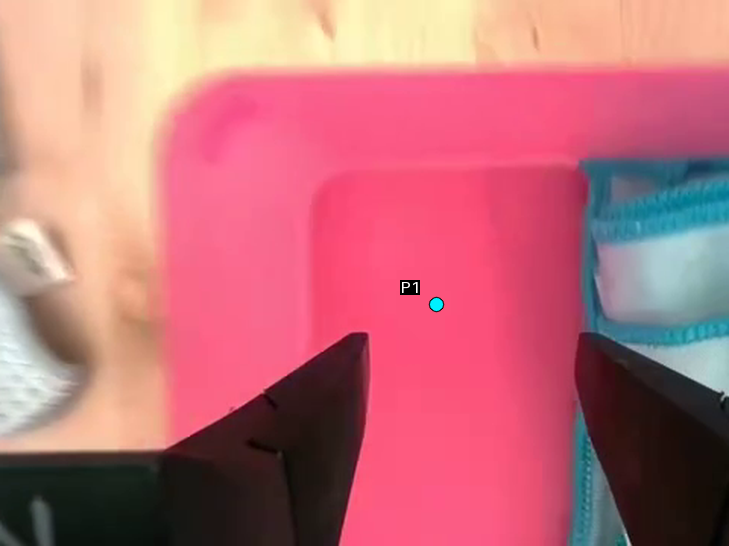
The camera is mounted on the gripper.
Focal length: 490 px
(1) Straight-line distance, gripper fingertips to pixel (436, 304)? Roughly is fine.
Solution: It's 7 centimeters.
